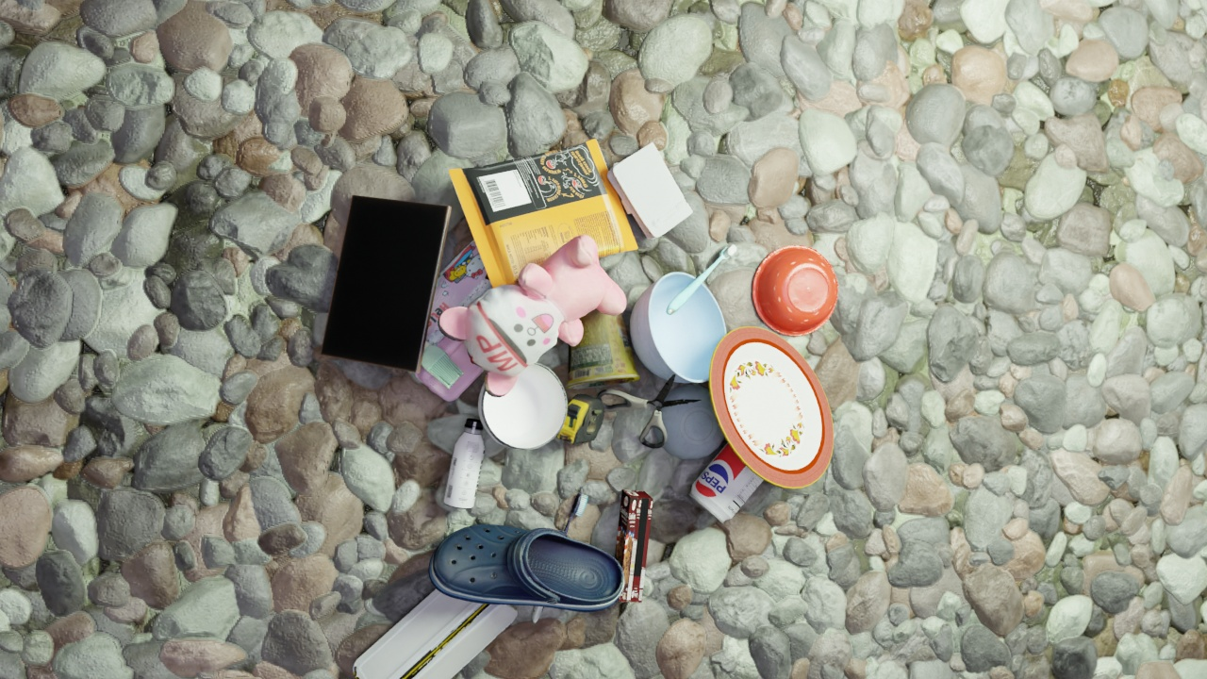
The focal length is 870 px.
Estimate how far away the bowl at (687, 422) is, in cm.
119.5
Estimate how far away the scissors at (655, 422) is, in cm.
114.5
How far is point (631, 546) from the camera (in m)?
1.163
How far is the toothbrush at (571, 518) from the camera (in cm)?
118.0
